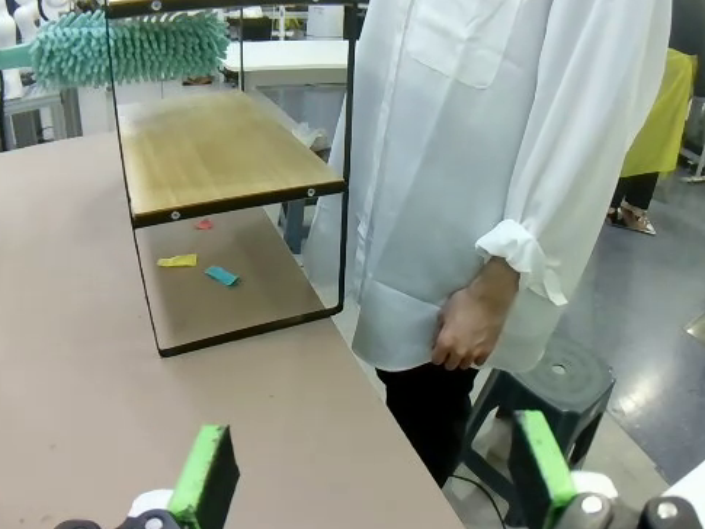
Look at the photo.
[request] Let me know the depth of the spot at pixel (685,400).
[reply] 158.6 cm.
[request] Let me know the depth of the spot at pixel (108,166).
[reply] 93.1 cm.
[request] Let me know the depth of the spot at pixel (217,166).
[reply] 51.8 cm.
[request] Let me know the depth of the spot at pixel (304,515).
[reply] 37.0 cm.
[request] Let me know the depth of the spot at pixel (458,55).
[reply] 53.4 cm.
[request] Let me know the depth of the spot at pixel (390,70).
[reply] 60.3 cm.
